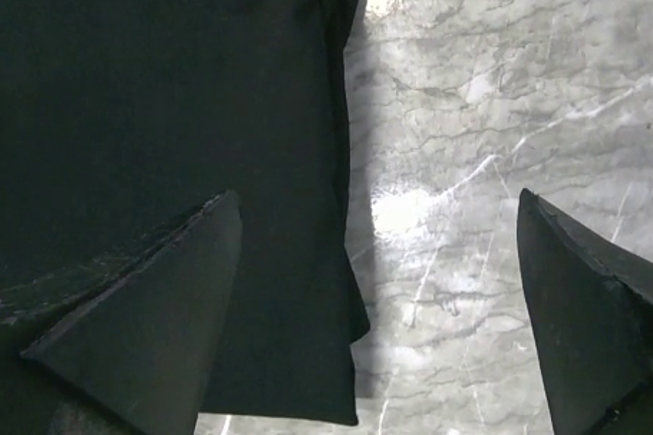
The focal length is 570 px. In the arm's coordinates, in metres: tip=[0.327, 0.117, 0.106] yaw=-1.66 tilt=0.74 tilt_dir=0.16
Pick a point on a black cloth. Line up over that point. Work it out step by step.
Black cloth: at (137, 23)
Going straight down, the gripper lands at: (436, 144)
Error right in the picture ≈ -0.113 m
Error up in the picture ≈ 0.051 m
Picture right, in the arm's axes = (cos(yaw), sin(yaw)) = (cos(-1.66), sin(-1.66)) = (-0.089, -0.996)
Picture up, in the arm's axes = (-sin(yaw), cos(yaw)) = (0.996, -0.089)
Move = error right × picture right + error up × picture up = -0.113 × (-0.089, -0.996) + 0.051 × (0.996, -0.089) = (0.061, 0.108) m
New position = tip + move = (0.327, 0.117) + (0.061, 0.108) = (0.388, 0.225) m
Distance to move = √(0.061² + 0.108²) = 0.124 m
Lined up to begin with (within 0.02 m)? 0.124 ≥ 0.02, so no
